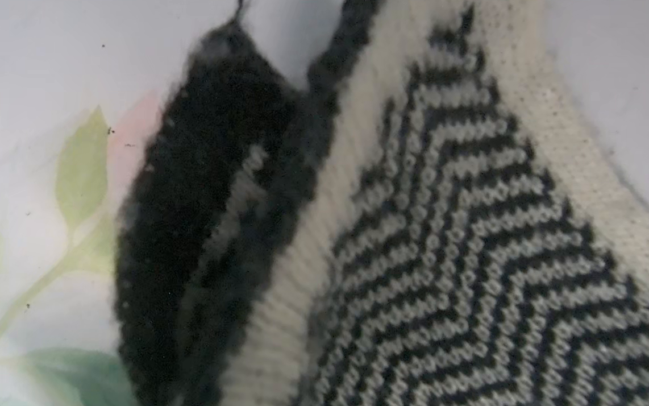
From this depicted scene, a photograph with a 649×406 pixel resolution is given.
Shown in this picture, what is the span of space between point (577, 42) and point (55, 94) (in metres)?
0.160

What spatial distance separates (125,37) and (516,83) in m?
0.120

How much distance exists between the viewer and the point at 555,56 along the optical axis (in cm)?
12.4

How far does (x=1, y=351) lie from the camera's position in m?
0.123

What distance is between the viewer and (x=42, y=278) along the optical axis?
0.400 feet

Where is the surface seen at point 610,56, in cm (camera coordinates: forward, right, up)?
(12.5, 7.6, 3.7)

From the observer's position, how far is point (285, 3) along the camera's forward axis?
12.1 centimetres

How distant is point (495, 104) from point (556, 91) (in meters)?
0.016

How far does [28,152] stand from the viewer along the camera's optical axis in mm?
120

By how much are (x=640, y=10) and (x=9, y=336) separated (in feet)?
0.731

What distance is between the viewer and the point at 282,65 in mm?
122

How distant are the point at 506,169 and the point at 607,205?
30 mm

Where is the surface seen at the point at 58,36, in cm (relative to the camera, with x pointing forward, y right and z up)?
(11.8, -8.9, 5.3)

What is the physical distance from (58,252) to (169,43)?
0.079 m

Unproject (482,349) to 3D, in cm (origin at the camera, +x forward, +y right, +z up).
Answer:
(12.2, 4.6, -4.2)

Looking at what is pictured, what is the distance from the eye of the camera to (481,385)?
12.1cm

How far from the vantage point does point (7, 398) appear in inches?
4.89

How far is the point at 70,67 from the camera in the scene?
0.119m
